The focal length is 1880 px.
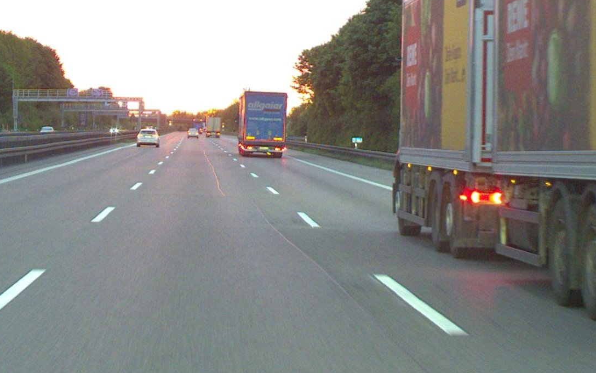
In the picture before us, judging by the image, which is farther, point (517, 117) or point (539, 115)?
point (517, 117)

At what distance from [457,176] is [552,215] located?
21.5 feet

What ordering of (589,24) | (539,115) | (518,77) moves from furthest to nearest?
(518,77), (539,115), (589,24)

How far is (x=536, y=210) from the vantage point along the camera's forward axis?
1912cm

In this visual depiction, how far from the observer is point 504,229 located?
21171 mm

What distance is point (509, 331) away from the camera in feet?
51.2

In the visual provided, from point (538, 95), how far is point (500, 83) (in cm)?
234

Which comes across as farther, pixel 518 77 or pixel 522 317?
pixel 518 77

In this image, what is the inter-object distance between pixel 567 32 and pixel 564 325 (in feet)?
8.88

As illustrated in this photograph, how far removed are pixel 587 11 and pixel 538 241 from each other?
354cm

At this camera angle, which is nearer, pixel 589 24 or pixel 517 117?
pixel 589 24

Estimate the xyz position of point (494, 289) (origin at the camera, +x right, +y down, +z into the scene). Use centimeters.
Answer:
(210, 109, 2020)

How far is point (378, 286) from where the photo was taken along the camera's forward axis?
20.2 m

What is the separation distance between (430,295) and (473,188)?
249cm

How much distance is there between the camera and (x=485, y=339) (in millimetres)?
14911

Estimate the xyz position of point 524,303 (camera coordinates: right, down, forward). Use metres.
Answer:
(2.22, 1.13, 18.49)

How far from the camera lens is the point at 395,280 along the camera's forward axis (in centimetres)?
2108

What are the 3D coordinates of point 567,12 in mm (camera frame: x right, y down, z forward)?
(2452, -1568, 17134)

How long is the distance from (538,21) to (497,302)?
276cm

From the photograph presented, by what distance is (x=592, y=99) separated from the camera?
1594 centimetres

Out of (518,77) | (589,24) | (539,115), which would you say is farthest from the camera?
(518,77)

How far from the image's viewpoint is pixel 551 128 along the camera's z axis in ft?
58.3

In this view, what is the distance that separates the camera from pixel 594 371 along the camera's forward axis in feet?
42.6
